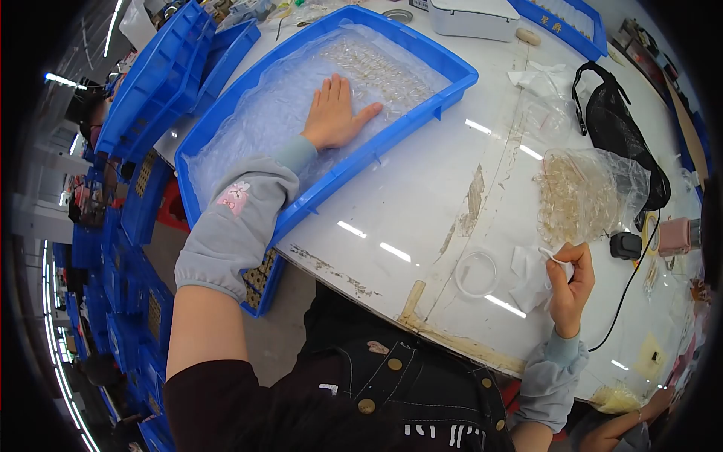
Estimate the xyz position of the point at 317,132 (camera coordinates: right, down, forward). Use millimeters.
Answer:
(-73, -147, 314)

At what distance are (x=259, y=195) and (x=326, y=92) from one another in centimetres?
24.5

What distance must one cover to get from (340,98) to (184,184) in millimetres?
371

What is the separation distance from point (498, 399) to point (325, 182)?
36.5cm

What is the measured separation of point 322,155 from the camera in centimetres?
36.6

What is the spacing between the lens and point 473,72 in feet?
0.871

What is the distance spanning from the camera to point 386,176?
35.1 centimetres

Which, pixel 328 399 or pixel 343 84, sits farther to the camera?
pixel 343 84

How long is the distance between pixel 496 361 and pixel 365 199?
0.339 metres

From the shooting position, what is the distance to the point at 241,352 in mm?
185

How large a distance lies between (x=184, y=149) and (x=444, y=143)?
56.6 centimetres

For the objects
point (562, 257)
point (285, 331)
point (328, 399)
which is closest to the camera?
point (328, 399)

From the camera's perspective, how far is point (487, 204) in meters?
0.313

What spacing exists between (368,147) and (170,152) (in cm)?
70.2

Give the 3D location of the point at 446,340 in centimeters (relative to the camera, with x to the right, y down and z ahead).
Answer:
(11.8, 16.2, 30.6)

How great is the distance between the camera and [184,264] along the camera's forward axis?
196mm

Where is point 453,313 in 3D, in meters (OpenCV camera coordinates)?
(0.126, 0.118, 0.310)

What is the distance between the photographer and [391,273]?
1.088 feet

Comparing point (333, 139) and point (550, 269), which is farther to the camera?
point (333, 139)

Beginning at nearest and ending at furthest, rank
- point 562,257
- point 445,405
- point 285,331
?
point 445,405
point 562,257
point 285,331

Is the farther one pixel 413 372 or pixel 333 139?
pixel 333 139

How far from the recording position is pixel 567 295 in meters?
0.192

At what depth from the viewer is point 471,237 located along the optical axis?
31.4 cm
